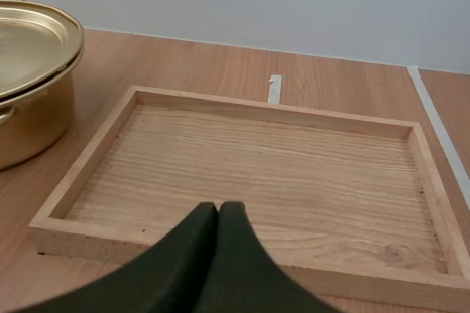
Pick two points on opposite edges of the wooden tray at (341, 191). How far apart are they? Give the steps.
True size ≈ 25.9 cm
Edge pixels: (71, 168), (455, 220)
Size in pixels = √((455 - 71)² + (220 - 168)²) = 388 px
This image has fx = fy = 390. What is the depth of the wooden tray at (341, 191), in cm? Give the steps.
Depth = focal length × true size / size in pixels = 390 × 25.9 / 388 = 26.0 cm
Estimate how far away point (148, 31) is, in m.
0.48
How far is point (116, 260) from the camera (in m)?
0.23
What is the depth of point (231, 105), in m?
0.34
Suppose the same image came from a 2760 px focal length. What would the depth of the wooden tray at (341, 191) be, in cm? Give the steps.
Depth = focal length × true size / size in pixels = 2760 × 25.9 / 388 = 184.2 cm
